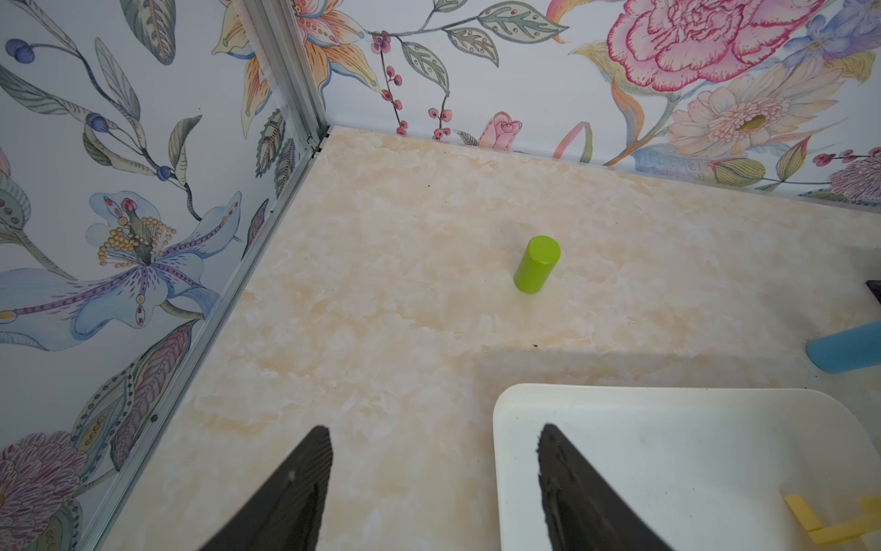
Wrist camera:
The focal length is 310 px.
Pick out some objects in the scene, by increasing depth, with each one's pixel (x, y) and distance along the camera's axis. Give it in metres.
white plastic tray: [705, 469], 0.244 m
green cylinder: [542, 253], 0.274 m

